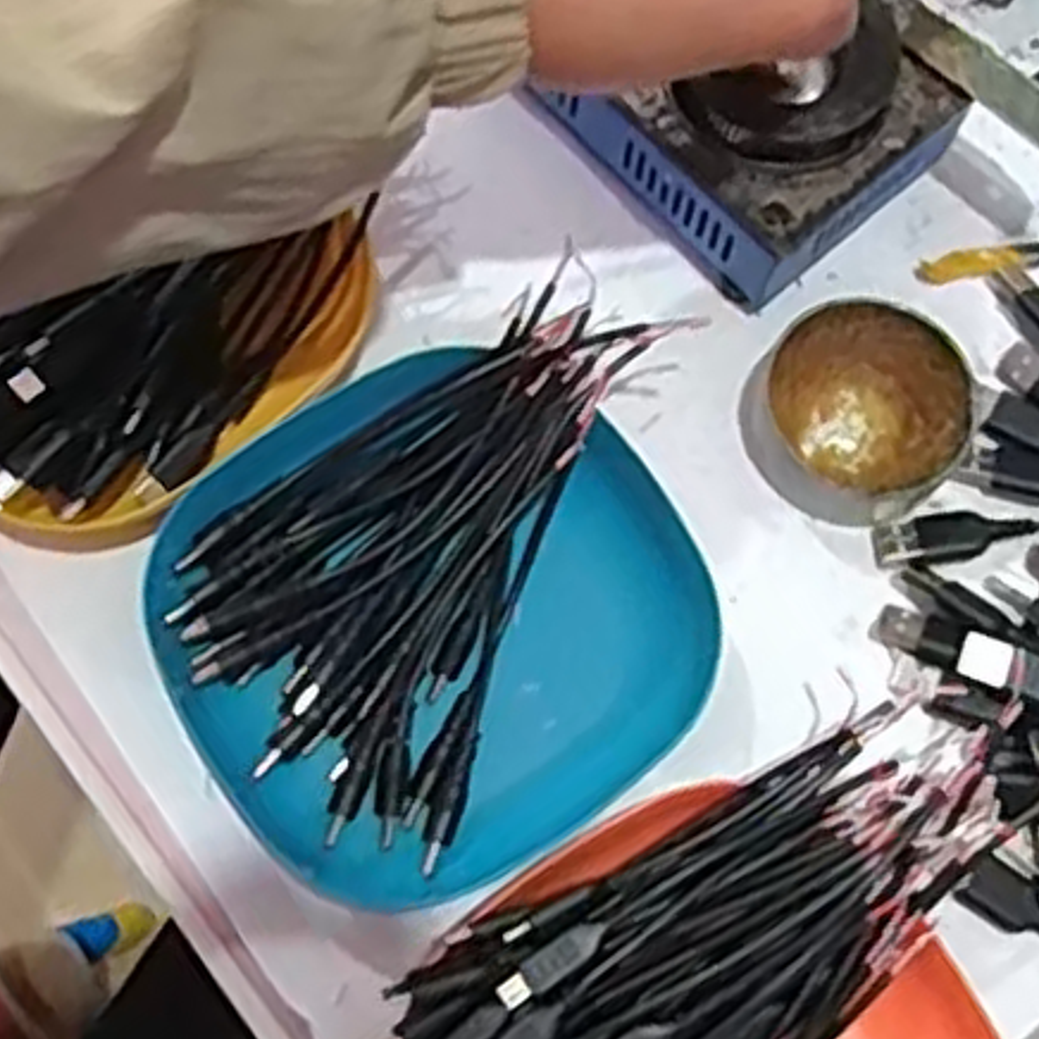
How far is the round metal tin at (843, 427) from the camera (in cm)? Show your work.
Endpoints: (739, 412), (977, 412)
True size ≈ 7.3 cm
Apparent size = 977 - 739 = 238 px
Focal length ≈ 1390 px
Distance from the camera = focal length × true size / apparent size = 1390 × 7.3 / 238 = 42.6 cm
